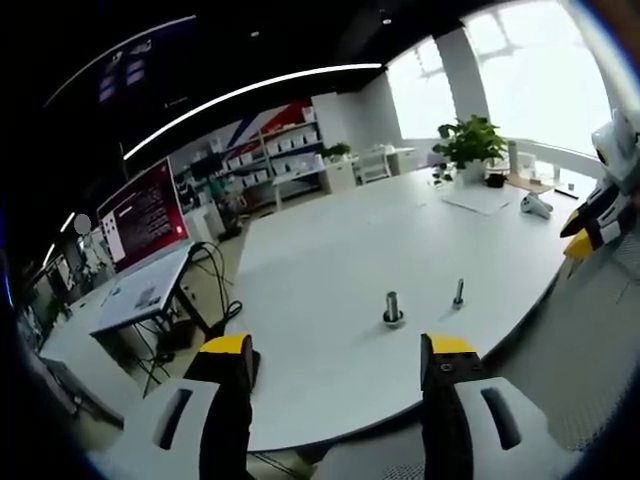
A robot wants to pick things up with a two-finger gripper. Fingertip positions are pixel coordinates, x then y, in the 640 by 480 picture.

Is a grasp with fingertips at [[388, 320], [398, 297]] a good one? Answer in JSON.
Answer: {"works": true}

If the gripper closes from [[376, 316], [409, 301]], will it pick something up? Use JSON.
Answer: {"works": true}

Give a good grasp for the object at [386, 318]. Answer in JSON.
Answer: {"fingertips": [[381, 311], [404, 306]]}

